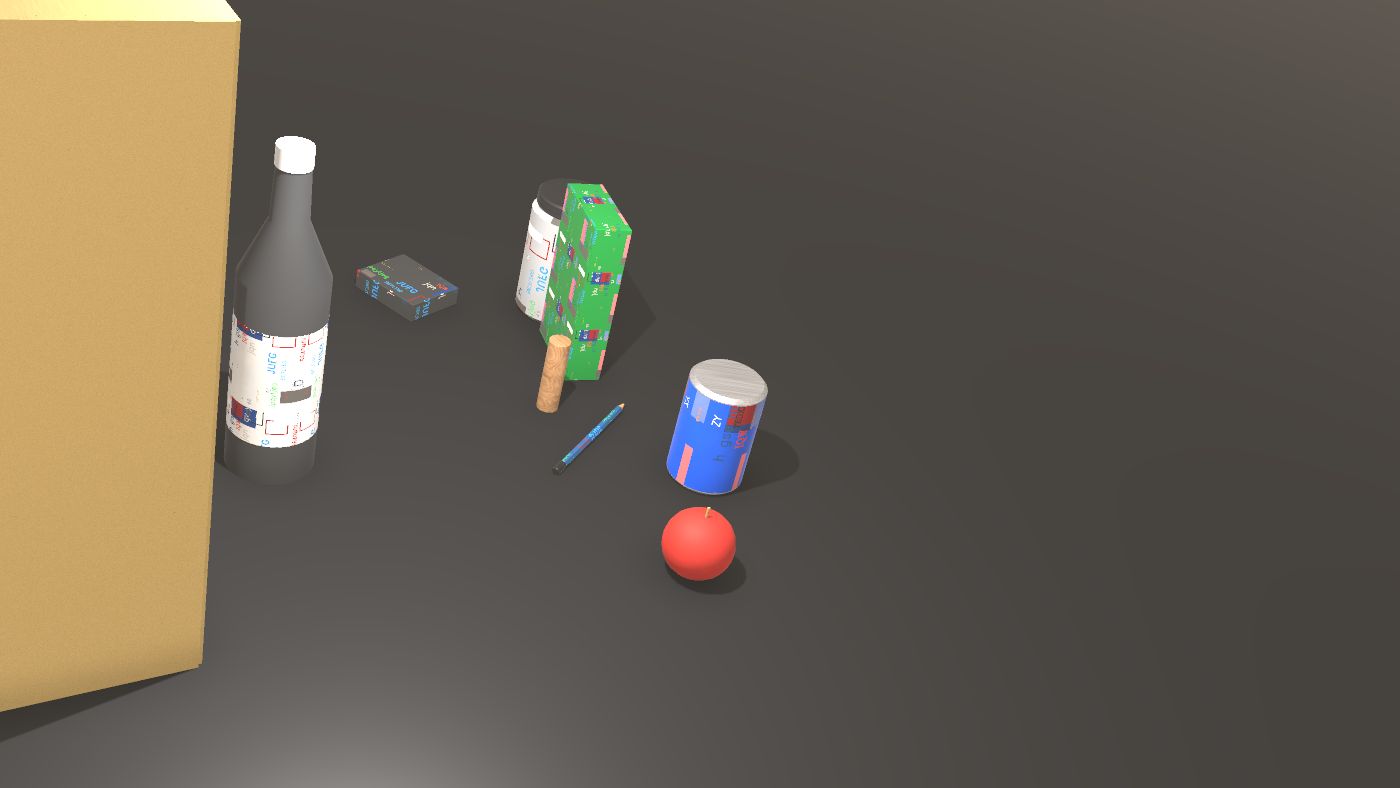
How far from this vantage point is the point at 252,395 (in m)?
1.224

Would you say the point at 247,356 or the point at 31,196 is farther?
the point at 247,356

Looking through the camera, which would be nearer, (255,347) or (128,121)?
(128,121)

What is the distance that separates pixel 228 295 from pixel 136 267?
0.641 m

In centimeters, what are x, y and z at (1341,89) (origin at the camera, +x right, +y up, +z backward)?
(131.9, 62.6, -306.7)

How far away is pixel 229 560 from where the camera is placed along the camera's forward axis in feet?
3.889

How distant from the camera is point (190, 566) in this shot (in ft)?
3.372

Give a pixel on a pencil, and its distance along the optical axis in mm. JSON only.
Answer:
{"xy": [587, 440], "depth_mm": 1419}

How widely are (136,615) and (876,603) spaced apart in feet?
2.036

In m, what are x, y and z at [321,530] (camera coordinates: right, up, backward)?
(-0.314, -0.113, -1.239)

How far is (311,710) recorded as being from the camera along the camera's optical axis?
107.6 centimetres

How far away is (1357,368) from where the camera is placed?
1958 mm

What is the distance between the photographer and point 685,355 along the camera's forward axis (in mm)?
1604

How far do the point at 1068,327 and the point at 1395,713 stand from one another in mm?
655

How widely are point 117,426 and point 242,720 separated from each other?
0.807ft

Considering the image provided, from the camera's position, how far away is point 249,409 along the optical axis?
123.2cm

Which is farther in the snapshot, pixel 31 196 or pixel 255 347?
pixel 255 347

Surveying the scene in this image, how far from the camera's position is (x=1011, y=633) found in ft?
4.365
